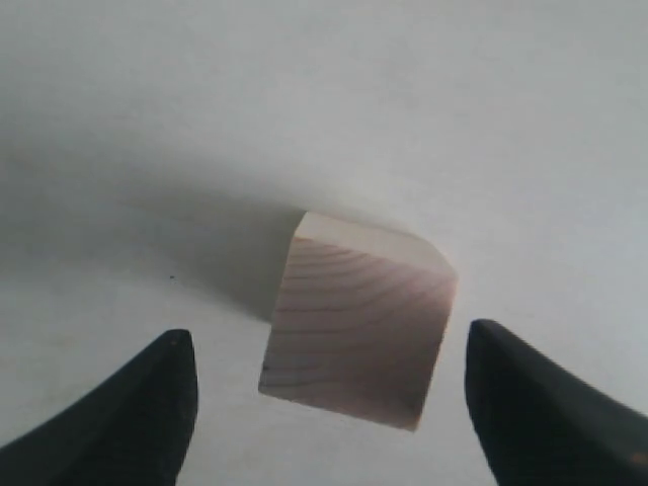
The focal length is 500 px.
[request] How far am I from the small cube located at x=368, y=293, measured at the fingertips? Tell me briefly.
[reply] Straight-line range from the fingertips to the small cube located at x=368, y=293: 2.2 centimeters.
